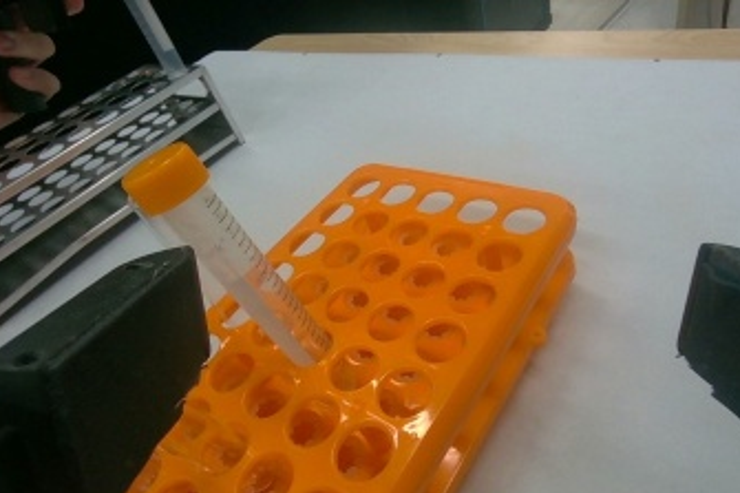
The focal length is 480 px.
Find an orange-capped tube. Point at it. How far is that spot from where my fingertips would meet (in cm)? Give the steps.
Where the fingertips would meet: at (446, 293), depth: about 11.2 cm
Orange-capped tube: at (180, 204), depth: about 13.1 cm
Ahead = object depth - fingertip depth = 13.1 - 11.2 = 1.9 cm
Right of the fingertips: about -7.1 cm
Down from the fingertips: about -2.3 cm
Total distance = sqrt(ahead^2 + right^2 + down^2) = sqrt(1.9^2 + (-7.1)^2 + (-2.3)^2) = 7.7 cm
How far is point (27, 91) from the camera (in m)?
0.37
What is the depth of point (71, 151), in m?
0.34
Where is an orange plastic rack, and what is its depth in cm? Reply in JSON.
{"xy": [427, 261], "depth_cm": 19.7}
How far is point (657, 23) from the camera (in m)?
1.94
